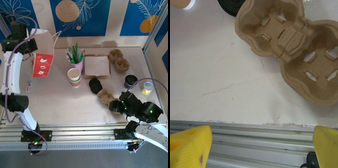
Along the gripper's pointing direction, the carrier at pixel x=307, y=59 lies ahead of the fingertips by 15.9 centimetres.
The off-center distance of the carrier at pixel x=307, y=59 from the gripper centerline is 7.6 centimetres to the right.
In the eye-in-hand camera, the up/down gap between the gripper's aim and the carrier at pixel x=307, y=59 is 0.4 centimetres up.
